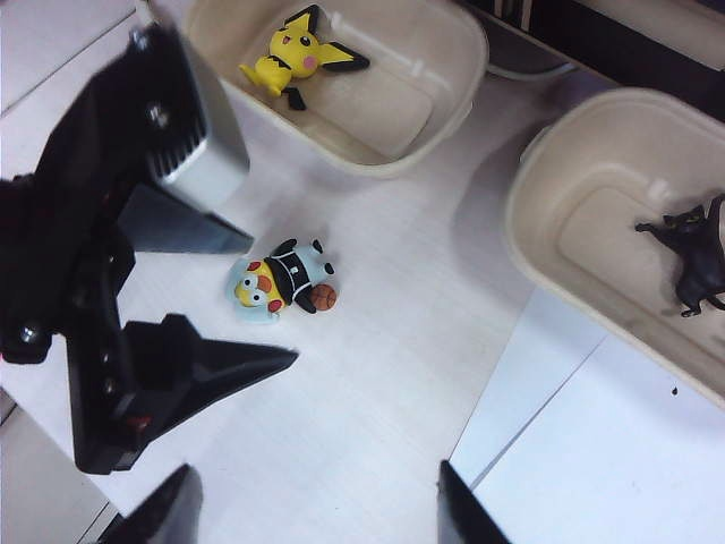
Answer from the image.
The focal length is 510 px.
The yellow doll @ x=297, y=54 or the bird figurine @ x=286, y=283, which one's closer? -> the bird figurine
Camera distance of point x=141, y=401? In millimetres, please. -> 163 millimetres
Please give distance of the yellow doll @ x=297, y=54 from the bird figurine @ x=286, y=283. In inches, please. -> 6 inches
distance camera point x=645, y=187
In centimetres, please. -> 29 centimetres
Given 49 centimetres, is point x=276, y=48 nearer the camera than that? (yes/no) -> yes
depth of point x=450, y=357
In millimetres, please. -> 290 millimetres
